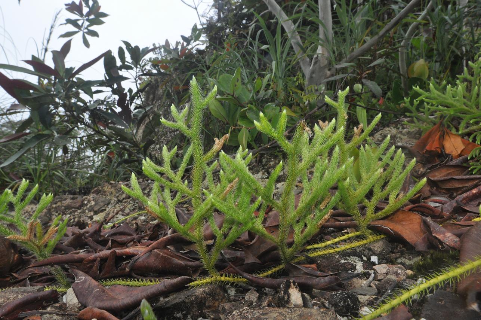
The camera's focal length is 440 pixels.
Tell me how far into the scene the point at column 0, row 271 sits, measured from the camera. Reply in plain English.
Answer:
From the lens, the point at column 0, row 271 is about 43.3 centimetres away.
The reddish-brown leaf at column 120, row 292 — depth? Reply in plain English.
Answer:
The distance between the lens and the reddish-brown leaf at column 120, row 292 is 33.1 centimetres.
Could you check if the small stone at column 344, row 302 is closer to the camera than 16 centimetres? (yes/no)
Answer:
No
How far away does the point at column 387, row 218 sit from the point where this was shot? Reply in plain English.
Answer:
In camera coordinates, the point at column 387, row 218 has a depth of 39.6 centimetres.
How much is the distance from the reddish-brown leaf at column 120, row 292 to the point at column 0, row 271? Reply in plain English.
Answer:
In the real scene, the reddish-brown leaf at column 120, row 292 and the point at column 0, row 271 are separated by 17.9 centimetres, point to point.
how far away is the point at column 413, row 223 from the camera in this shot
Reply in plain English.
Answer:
From where the picture was taken, the point at column 413, row 223 is about 37.7 centimetres away.
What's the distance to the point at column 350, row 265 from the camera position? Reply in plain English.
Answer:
As far as I can tell, the point at column 350, row 265 is 35.2 centimetres from the camera.
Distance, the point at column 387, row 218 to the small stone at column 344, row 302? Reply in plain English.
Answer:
The distance separating the point at column 387, row 218 and the small stone at column 344, row 302 is roughly 12.5 centimetres.
